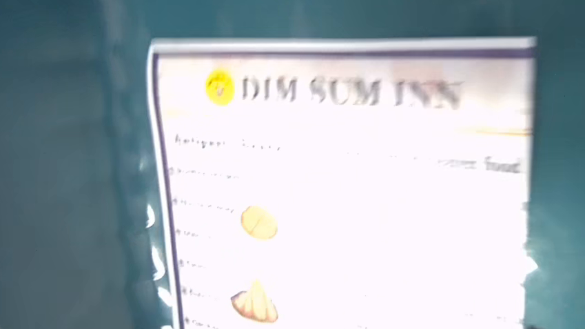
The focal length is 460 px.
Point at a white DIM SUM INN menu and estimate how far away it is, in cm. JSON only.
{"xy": [346, 156], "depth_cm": 15.3}
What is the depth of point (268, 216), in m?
0.166
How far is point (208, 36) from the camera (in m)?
0.159
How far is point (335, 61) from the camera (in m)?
0.148
